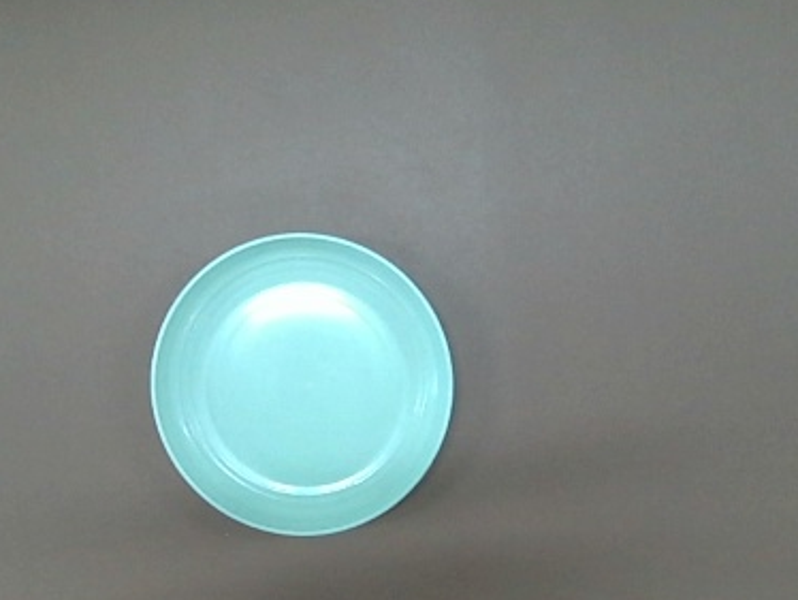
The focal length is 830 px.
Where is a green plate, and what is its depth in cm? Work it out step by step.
Location: (301, 357)
Endpoints: (301, 233), (301, 534)
Apparent span = 534 − 233 = 301 px
Physical span ≈ 19.7 cm
Depth = focal length × physical span / apparent span = 830 × 19.7 / 301 = 54.3 cm
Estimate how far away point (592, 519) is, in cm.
56.7
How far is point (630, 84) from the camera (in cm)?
52.8
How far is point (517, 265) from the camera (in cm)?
54.6
